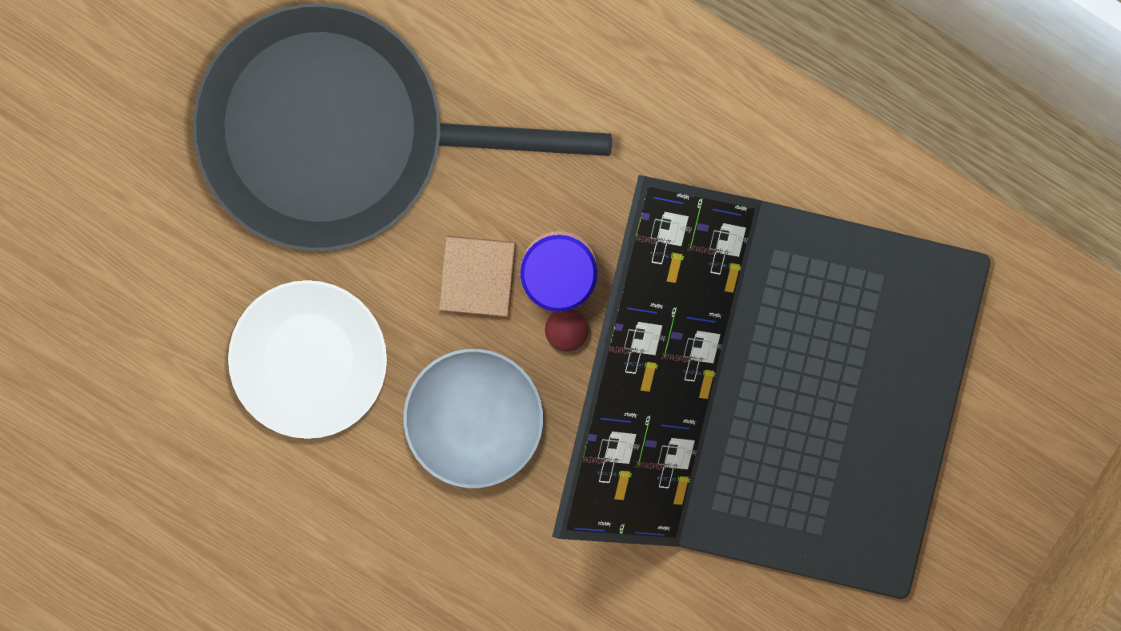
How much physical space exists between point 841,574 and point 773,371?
0.212 metres

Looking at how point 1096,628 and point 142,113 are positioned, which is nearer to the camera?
point 1096,628

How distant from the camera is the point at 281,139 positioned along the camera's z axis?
3.956 metres

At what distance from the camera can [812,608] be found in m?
3.986

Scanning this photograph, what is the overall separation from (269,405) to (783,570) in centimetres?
53.1

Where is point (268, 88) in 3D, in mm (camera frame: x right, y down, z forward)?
(-286, -222, 3953)

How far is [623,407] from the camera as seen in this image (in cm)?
383.1

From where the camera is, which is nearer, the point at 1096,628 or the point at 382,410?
the point at 1096,628

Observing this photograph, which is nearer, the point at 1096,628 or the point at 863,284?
the point at 1096,628

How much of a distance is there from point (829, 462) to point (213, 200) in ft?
2.157

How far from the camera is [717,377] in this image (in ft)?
12.987

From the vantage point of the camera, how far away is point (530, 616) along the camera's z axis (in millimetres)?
3987

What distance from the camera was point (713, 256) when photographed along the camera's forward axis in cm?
390.0

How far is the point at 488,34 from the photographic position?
395.3 centimetres

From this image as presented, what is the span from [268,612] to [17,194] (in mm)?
480

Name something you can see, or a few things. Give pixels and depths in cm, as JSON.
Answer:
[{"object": "laptop", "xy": [772, 387], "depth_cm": 396.1}, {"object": "pan", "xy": [332, 128], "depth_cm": 395.5}]

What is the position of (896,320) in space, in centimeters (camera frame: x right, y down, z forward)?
(32.9, 0.5, 395.7)

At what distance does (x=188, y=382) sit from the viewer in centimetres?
397.4
